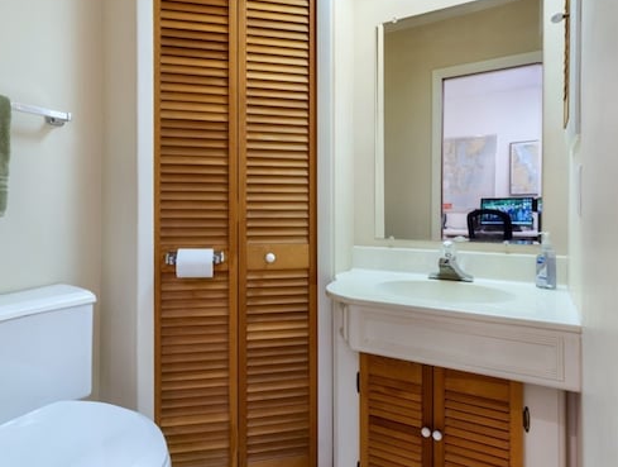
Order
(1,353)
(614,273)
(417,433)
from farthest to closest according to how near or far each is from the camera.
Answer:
(417,433) → (1,353) → (614,273)

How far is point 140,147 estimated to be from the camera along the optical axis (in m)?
1.38

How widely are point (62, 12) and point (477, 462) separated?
1.96m

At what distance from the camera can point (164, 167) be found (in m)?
1.43

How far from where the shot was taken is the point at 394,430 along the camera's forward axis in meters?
1.37

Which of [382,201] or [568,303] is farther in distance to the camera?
[382,201]

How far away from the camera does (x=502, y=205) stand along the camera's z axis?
161 centimetres

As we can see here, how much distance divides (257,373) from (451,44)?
1527mm

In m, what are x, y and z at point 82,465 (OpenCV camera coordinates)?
(-0.51, 0.52, 0.93)

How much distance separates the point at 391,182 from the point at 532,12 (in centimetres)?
81

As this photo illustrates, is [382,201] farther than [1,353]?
Yes

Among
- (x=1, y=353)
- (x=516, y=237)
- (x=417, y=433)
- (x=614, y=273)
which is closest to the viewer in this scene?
(x=614, y=273)

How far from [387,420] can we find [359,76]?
1.40 meters

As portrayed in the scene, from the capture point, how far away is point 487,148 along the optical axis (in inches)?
64.2

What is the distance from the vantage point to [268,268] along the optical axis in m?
1.56

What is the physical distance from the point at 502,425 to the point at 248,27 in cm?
153

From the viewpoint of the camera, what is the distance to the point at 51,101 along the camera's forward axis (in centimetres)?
133

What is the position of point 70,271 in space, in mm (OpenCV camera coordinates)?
(-865, 135, 1432)

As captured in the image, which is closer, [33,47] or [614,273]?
[614,273]

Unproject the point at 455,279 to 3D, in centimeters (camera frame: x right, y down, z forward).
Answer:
(54, 16, 158)

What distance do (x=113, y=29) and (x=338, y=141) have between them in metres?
0.95

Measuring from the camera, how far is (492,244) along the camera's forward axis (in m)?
1.62

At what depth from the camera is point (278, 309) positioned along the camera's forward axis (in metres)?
1.59
